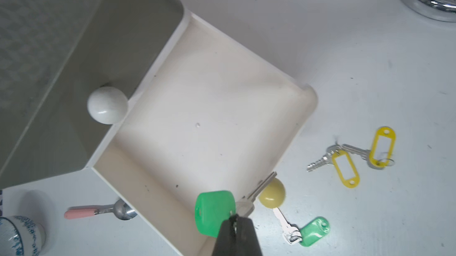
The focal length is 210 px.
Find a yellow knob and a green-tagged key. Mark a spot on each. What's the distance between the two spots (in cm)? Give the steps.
Yellow knob: pixel (271, 198), depth: about 20.4 cm
Green-tagged key: pixel (316, 229), depth: about 28.8 cm
Difference across the image: about 11.5 cm
Depth difference = 28.8 - 20.4 = 8.4 cm
Total distance = sqrt(difference across the image^2 + depth difference^2) = sqrt(11.5^2 + 8.4^2) = 14.2 cm
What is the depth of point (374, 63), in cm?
27.5
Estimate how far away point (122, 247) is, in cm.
38.0
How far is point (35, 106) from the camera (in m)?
0.141
